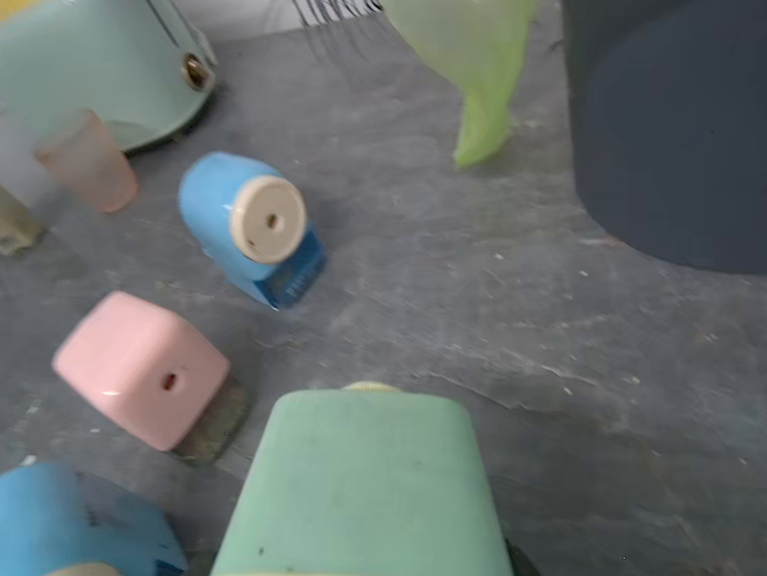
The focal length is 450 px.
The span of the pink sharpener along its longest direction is 9.8 cm.
